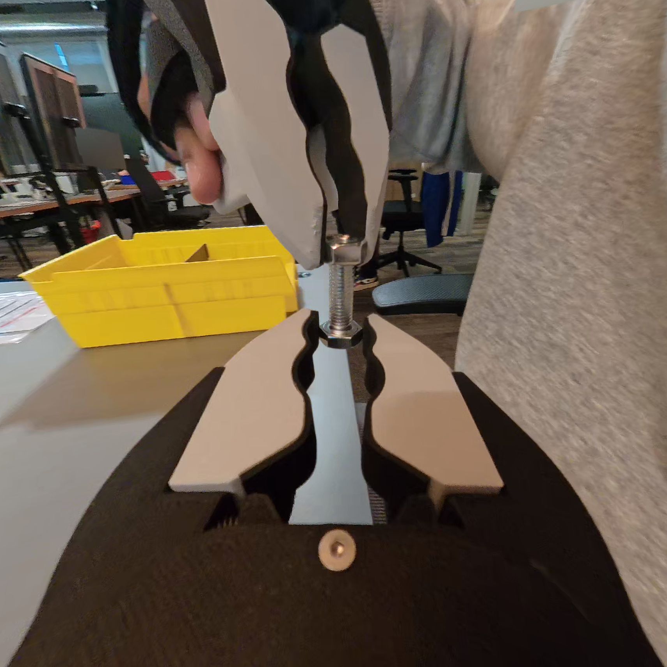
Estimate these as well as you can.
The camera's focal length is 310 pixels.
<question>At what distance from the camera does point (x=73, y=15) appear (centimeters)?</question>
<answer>494.3 cm.</answer>
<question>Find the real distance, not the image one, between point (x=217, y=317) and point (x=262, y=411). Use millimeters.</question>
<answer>356 mm.</answer>
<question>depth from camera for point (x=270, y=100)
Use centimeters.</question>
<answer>9.7 cm.</answer>
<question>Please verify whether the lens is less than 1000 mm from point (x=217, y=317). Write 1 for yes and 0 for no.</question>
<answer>1</answer>
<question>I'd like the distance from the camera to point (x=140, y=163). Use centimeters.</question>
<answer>327.6 cm.</answer>
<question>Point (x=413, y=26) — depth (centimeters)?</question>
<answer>21.3 cm.</answer>
